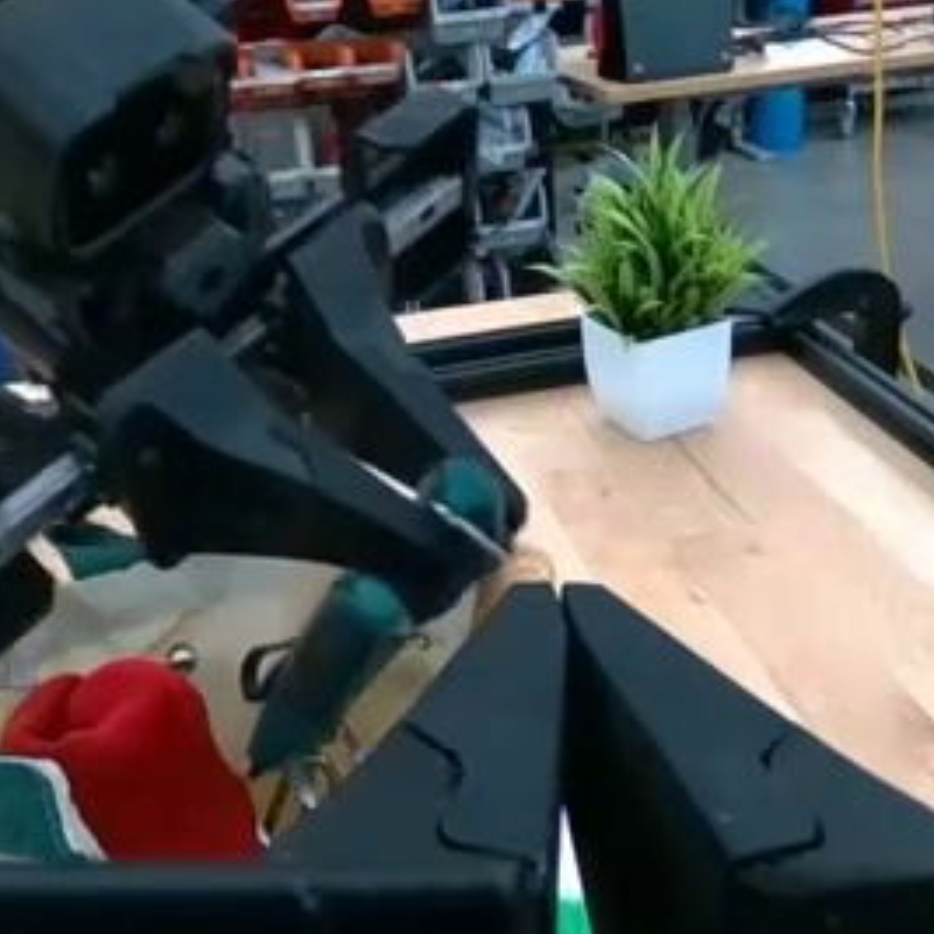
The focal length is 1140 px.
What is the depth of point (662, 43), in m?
2.26
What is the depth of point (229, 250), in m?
0.26
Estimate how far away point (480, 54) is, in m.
2.29
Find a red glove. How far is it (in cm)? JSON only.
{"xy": [110, 722], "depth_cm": 27.3}
